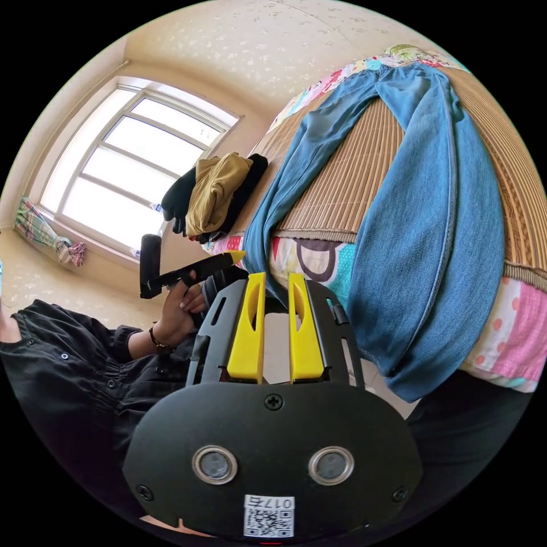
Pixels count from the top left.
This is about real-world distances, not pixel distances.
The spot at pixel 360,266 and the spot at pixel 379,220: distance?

4.2 cm

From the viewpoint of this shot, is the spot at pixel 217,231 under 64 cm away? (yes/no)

yes

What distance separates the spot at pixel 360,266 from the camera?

12.2 cm

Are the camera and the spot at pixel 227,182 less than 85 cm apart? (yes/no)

yes

